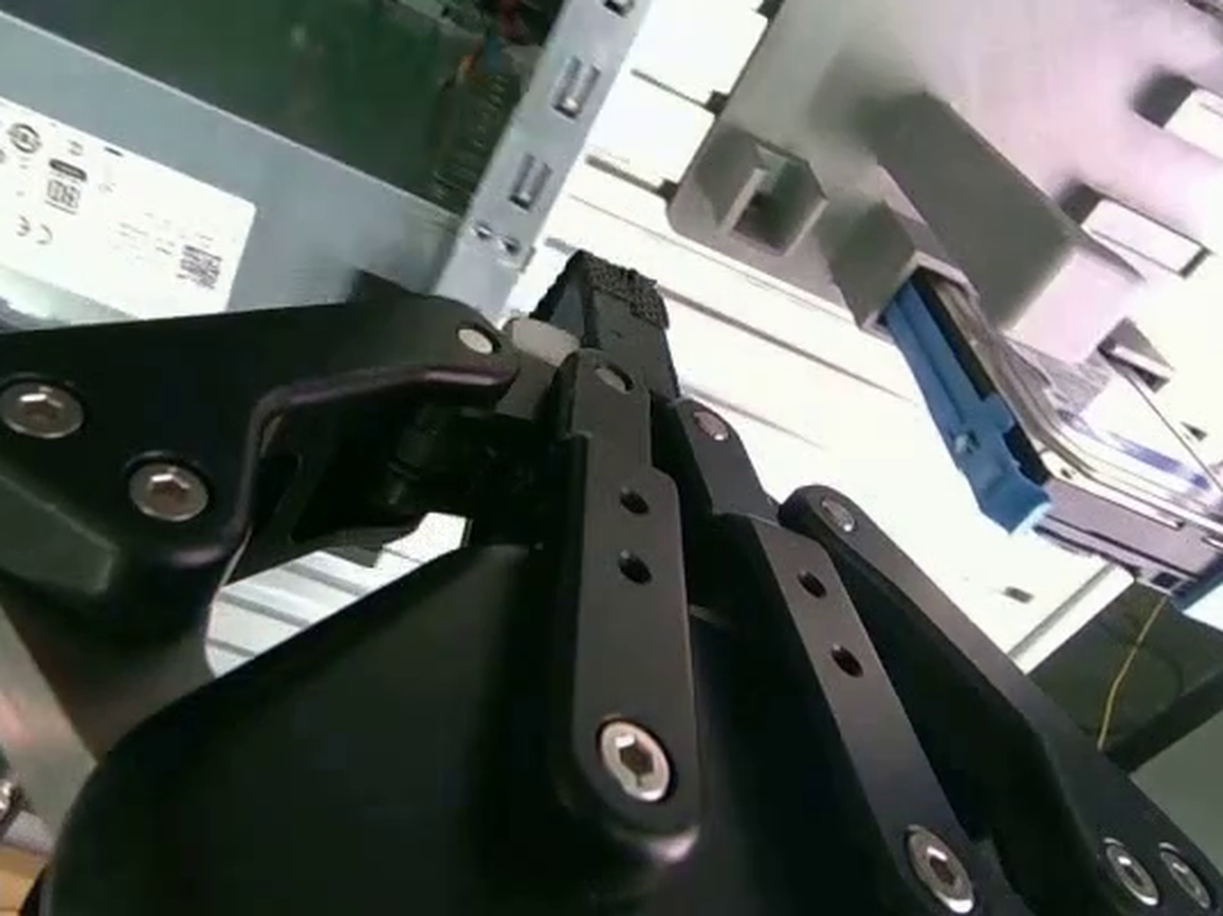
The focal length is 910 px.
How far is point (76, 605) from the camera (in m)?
0.07
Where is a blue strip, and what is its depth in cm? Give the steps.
Position in the image: (972, 422)
Endpoints: (934, 423), (992, 394)
Size in the image = √((992 − 934)² + (423 − 394)²) = 65 px
Actual size ≈ 2.0 cm
Distance from the camera = focal length × actual size ÷ size in the image = 910 × 2.0 ÷ 65 = 28.0 cm
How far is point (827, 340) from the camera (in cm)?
40.4
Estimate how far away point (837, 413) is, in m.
0.42
